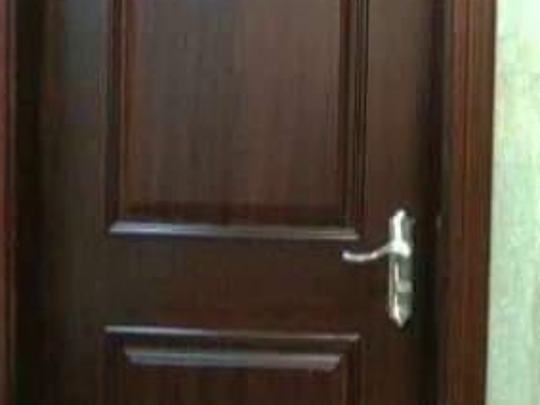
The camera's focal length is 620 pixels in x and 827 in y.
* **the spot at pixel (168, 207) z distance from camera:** 110 cm.
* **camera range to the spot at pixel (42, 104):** 111 cm.
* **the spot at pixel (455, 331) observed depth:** 94 cm.
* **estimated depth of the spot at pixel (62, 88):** 111 cm.
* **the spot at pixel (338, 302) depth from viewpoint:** 107 cm.
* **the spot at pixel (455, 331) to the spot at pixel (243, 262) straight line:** 37 cm.
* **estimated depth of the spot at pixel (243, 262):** 109 cm.
